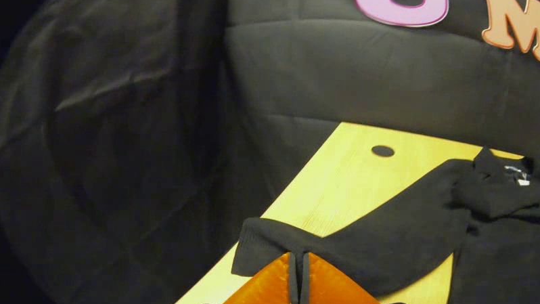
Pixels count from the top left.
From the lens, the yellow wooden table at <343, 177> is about 32.8 centimeters away.
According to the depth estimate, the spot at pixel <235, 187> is 75.2 centimeters from the camera.
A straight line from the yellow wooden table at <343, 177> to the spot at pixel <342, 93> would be 34.6 centimeters long.
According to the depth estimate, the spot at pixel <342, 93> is 56.3 centimeters from the camera.
